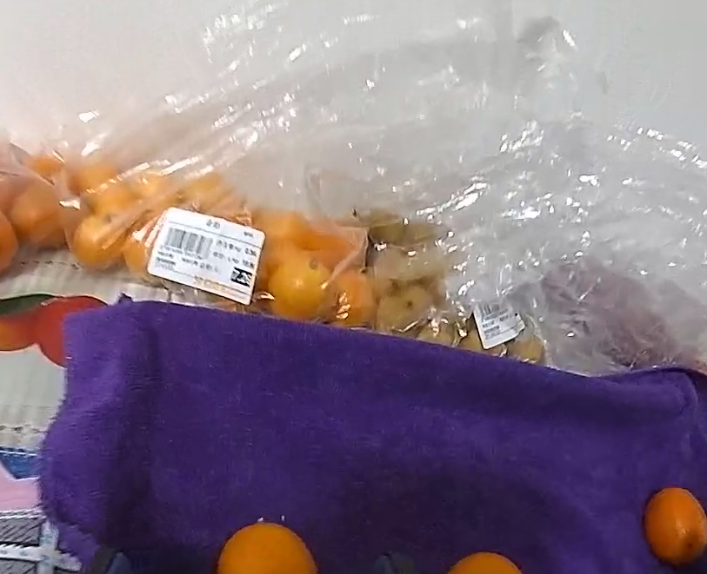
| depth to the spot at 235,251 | 0.255 m |
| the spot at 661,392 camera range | 0.290 m |
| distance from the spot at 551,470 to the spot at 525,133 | 0.181 m |
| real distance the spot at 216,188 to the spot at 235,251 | 0.037 m |
